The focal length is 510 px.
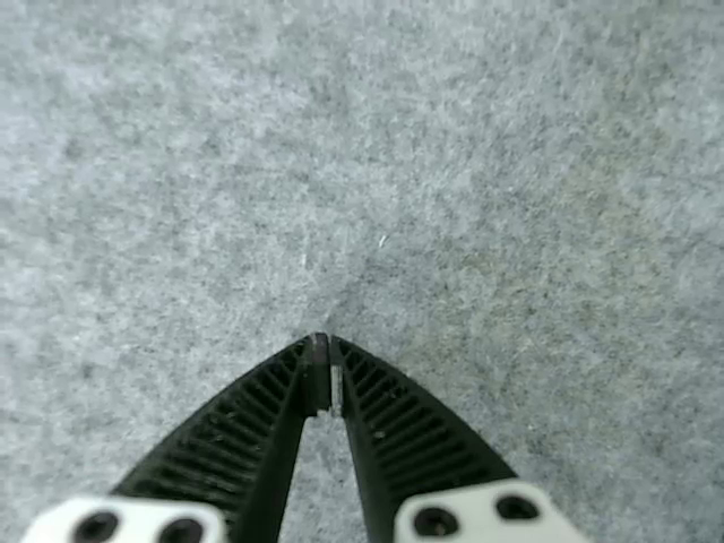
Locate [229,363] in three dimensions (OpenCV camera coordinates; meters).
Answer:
(-0.032, 0.026, 0.137)

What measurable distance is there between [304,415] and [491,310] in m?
0.06

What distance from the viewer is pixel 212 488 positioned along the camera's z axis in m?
0.08

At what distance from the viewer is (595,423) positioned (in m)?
0.15

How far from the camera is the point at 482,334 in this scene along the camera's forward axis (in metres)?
0.14

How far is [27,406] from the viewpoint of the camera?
5.32 inches

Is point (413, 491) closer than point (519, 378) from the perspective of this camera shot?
Yes

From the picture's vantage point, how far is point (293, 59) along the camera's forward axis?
4.93 inches

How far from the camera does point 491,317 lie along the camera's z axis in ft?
0.46

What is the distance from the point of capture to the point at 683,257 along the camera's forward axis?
140mm

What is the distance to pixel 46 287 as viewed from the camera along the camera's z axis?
13.1 centimetres

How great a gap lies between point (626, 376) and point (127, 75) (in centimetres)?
15.3

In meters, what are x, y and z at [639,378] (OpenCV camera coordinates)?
(0.082, 0.032, 0.145)

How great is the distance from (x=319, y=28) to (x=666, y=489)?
0.526ft

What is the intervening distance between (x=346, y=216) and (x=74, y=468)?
0.327 feet

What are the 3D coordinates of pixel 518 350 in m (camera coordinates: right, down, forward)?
(0.047, 0.023, 0.142)

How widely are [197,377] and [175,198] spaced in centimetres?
4.7

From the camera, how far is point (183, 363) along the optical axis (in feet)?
0.45

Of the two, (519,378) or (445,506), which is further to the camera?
(519,378)
